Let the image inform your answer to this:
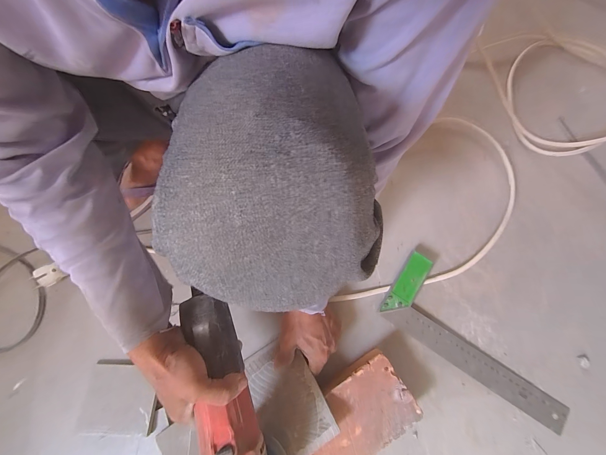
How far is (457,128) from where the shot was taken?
21.16 inches

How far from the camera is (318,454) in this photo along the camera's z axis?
0.350 meters

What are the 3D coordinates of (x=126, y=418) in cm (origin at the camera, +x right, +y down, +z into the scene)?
(-26.3, 28.5, 39.6)

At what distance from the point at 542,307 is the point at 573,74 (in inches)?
19.83

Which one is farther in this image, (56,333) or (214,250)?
(56,333)

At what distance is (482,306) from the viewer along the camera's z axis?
0.447m

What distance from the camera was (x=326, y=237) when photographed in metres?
0.110

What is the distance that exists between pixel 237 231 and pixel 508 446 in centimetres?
53.8

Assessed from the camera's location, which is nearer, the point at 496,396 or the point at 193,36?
the point at 193,36

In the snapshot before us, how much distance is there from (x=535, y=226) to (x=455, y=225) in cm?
14.9

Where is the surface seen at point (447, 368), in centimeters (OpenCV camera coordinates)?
(22.8, 22.2, 41.9)

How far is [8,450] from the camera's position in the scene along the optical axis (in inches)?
15.26

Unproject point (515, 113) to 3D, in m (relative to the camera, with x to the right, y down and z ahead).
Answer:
(0.432, -0.232, 0.539)

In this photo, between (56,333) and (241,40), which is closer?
(241,40)

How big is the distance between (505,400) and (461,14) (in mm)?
506

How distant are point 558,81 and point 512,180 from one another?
28.8 cm

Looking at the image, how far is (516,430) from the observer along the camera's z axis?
392 millimetres

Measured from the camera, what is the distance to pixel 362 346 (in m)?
0.433

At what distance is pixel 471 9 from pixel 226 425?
40.2 cm

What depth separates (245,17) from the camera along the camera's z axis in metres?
0.159

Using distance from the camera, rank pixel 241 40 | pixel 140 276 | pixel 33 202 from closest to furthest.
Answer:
pixel 241 40, pixel 33 202, pixel 140 276

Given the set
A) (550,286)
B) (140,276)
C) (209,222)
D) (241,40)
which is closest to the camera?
(209,222)

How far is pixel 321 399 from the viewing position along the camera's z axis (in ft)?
1.187
